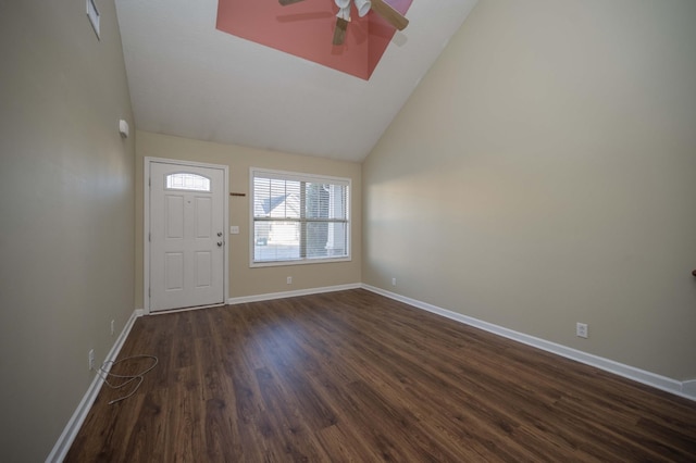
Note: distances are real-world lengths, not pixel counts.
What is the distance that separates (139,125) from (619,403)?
5448 mm

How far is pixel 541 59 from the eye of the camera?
2557mm

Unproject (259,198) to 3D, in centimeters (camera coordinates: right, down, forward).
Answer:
(-144, -54, 426)

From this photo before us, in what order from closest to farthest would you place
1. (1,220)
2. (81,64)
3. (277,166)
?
(1,220) < (81,64) < (277,166)

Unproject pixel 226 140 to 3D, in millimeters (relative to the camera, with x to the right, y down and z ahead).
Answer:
(-1814, -1358, 3932)

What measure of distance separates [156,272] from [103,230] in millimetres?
1744

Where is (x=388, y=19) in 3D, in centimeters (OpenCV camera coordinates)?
(37, -195, 241)

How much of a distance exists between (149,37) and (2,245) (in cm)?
272

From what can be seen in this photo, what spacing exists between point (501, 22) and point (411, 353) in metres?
3.61

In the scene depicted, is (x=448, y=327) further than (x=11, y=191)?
Yes

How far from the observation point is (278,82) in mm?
3352

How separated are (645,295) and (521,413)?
1.41 metres

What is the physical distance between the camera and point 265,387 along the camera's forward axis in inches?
76.6

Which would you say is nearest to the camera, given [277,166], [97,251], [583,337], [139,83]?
[97,251]

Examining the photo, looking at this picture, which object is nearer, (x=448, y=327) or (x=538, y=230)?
(x=538, y=230)

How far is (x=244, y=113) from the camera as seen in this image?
3.60m

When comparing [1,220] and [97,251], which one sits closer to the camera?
[1,220]

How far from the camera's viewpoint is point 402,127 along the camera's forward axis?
421 cm

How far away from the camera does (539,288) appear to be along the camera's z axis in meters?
2.60

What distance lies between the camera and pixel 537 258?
2619 millimetres

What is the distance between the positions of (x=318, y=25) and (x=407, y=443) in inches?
160

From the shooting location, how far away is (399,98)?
4.05 meters

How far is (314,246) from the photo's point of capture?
483cm
